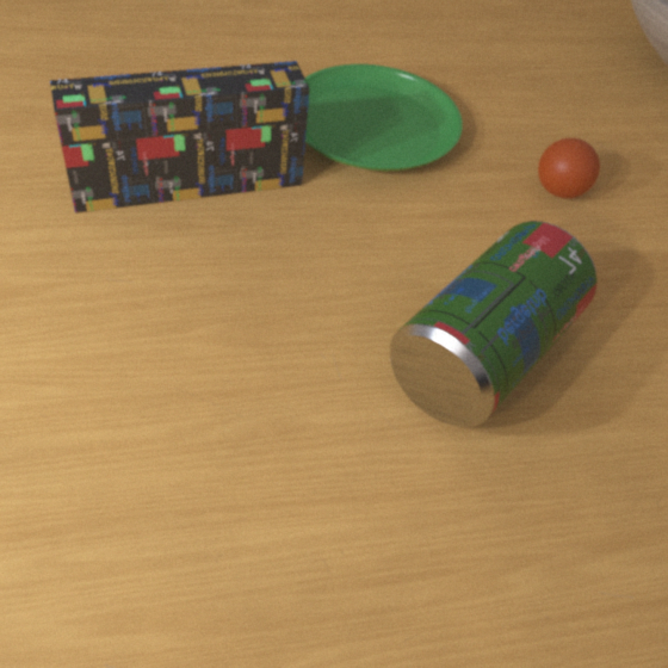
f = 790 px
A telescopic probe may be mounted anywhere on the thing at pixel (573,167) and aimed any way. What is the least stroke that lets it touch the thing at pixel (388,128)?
6 cm
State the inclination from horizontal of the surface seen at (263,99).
90 degrees
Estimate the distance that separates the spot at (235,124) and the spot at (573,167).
23 cm
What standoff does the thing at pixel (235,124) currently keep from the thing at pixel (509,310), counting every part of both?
15 cm
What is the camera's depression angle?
49 degrees
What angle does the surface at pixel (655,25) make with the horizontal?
60 degrees
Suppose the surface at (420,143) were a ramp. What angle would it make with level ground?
0 degrees
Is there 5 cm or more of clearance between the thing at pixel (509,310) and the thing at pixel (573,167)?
yes
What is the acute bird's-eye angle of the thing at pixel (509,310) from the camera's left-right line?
50 degrees
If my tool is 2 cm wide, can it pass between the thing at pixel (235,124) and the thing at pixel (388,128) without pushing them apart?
no
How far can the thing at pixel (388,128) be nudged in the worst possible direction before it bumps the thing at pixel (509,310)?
11 cm
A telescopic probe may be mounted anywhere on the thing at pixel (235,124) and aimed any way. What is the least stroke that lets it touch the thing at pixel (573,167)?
17 cm
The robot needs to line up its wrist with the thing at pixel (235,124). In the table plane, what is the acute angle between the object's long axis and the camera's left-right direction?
17 degrees
